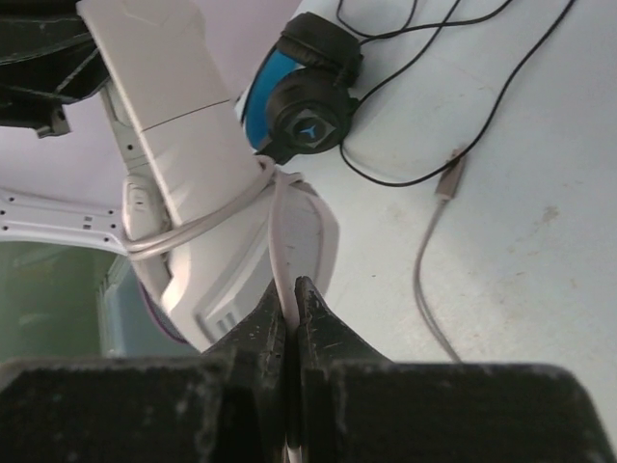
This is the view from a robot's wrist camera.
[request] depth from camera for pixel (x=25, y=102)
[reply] Around 0.215 m
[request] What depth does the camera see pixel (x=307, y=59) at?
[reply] Around 0.457 m
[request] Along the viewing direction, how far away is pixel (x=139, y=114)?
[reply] Around 0.150 m
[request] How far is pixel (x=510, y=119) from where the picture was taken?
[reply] Around 0.365 m
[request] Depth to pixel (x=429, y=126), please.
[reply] Around 0.425 m
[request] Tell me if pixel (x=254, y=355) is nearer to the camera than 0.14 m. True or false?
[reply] True
